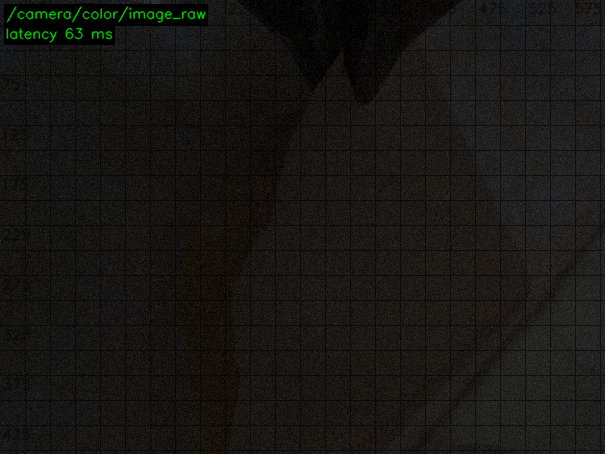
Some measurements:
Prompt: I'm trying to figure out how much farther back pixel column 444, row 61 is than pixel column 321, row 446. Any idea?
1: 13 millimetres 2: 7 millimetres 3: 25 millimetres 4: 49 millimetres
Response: 4

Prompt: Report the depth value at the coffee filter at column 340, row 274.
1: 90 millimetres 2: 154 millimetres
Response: 2

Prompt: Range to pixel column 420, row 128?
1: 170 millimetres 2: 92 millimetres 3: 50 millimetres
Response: 1

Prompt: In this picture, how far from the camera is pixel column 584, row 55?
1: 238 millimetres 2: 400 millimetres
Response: 1

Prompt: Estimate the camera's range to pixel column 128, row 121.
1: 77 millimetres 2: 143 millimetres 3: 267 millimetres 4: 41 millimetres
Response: 2

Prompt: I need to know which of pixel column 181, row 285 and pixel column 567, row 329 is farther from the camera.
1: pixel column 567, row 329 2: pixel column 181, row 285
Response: 1

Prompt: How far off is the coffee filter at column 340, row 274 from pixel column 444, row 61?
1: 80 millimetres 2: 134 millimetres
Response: 1

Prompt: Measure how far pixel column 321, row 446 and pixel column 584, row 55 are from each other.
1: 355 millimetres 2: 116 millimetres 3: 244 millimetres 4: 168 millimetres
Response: 4

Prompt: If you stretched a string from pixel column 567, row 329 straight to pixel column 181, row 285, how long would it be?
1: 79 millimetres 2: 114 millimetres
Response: 2

